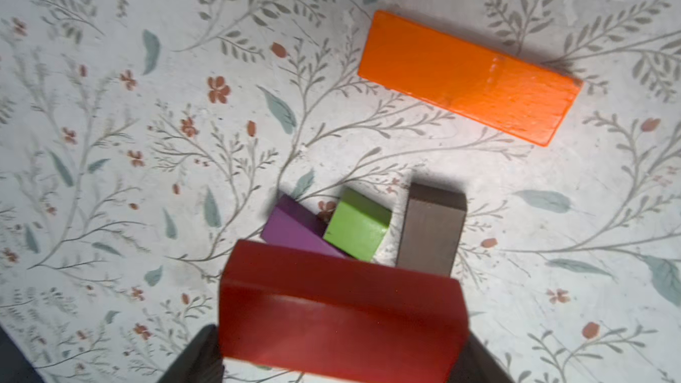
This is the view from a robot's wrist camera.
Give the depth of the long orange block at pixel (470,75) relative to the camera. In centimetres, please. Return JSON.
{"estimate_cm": 14.7}

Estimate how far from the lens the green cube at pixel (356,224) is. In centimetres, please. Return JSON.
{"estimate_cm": 19.2}

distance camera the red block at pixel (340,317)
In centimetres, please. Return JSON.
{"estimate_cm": 8.1}

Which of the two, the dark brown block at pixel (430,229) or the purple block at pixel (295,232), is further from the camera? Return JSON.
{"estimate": "purple block"}

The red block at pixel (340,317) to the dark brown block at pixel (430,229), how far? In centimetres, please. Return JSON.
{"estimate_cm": 10.9}

